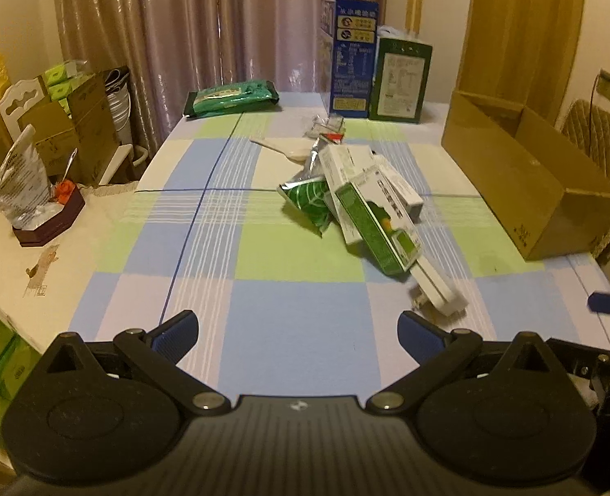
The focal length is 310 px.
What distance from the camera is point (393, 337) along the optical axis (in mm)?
292

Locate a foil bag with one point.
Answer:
(19, 191)

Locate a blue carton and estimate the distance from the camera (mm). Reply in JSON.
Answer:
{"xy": [348, 58], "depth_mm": 547}

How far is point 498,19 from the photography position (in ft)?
1.844

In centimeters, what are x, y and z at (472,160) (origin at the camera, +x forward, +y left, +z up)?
(48.1, -30.8, 15.7)

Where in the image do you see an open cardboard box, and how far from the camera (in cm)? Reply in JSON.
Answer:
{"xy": [530, 182], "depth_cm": 33.9}

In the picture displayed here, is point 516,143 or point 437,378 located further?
point 516,143

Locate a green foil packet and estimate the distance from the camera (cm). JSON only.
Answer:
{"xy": [307, 201], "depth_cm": 39.4}

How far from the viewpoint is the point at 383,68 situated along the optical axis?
21.91 inches

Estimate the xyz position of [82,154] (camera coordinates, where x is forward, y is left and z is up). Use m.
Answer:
(0.888, 0.840, 0.349)

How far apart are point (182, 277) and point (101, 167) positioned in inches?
42.77

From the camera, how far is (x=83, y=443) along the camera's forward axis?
3.8cm

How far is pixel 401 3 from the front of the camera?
952 mm

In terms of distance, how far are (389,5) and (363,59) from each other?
95.9 cm

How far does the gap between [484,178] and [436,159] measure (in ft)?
0.393

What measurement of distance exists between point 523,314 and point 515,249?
0.122m

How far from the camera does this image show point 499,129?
384 mm

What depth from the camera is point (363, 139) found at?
1.922ft

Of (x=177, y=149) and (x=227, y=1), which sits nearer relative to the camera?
(x=177, y=149)

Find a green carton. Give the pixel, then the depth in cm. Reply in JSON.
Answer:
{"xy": [401, 82], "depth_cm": 58.0}

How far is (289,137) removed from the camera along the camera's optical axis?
1.894ft

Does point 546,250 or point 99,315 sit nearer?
point 99,315

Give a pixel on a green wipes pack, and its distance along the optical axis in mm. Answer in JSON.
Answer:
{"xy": [232, 97], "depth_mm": 628}
